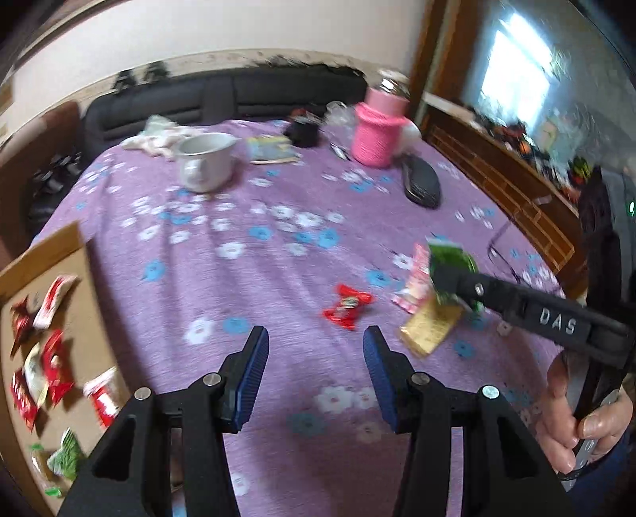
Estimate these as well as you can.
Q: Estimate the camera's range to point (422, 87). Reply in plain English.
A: The camera is 119.2 centimeters from point (422, 87).
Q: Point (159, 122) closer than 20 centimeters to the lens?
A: No
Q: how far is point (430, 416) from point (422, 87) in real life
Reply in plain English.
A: I'd say 181.7 centimeters.
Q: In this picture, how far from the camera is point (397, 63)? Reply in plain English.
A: I'd estimate 125.6 centimeters.
